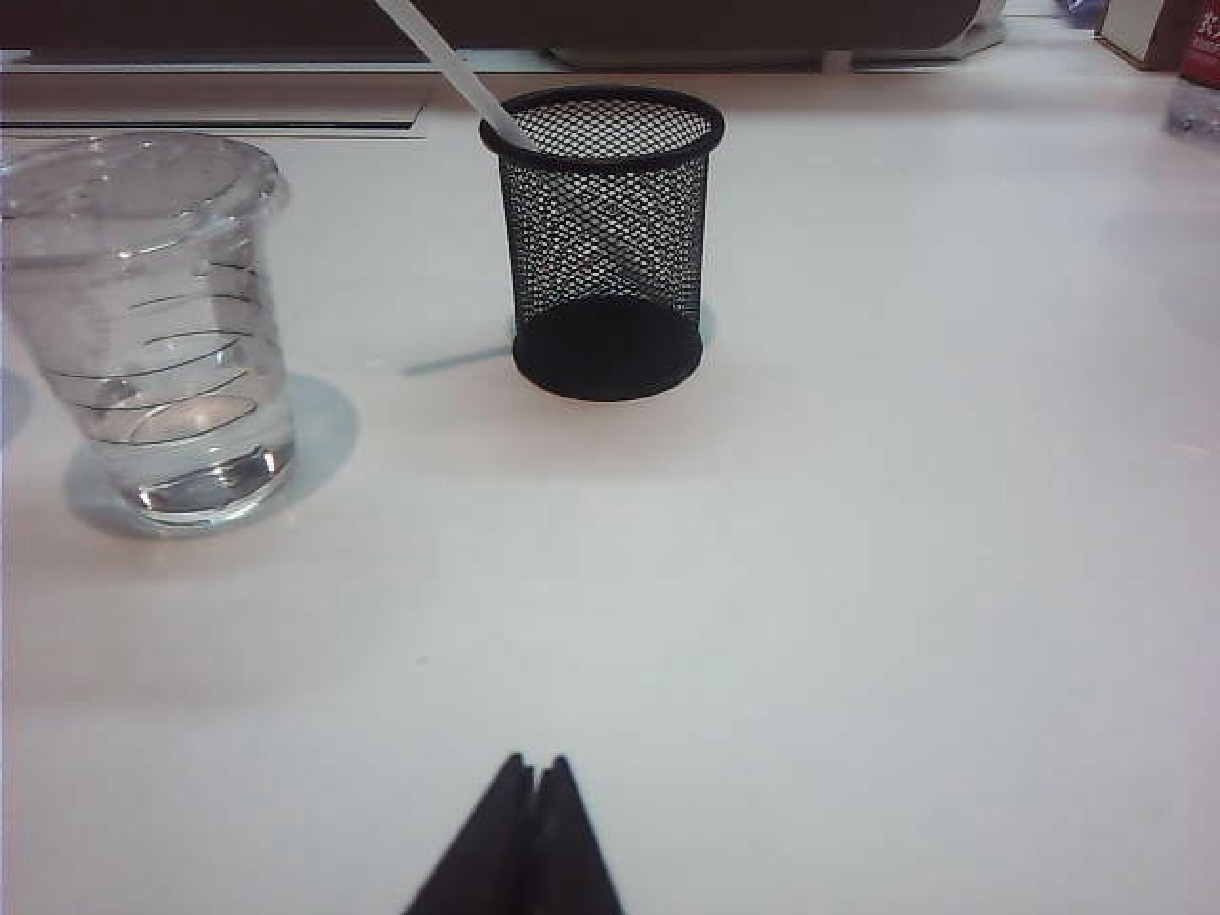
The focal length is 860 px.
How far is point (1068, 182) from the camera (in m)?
0.543
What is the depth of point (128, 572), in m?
0.279
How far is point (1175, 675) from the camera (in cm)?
25.0
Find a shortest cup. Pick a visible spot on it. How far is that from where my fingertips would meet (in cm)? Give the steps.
Where the fingertips would meet: pixel (539, 792), depth ~ 9.6 cm
Shortest cup: pixel (155, 315), depth ~ 24.3 cm
Forward = object depth - fingertip depth = 24.3 - 9.6 = 14.7 cm
Right of the fingertips ~ -12.1 cm
Down from the fingertips ~ -7.6 cm
Straight-line distance = sqrt(forward**2 + right**2 + down**2) = sqrt(14.7**2 + (-12.1)**2 + (-7.6)**2) = 20.5 cm
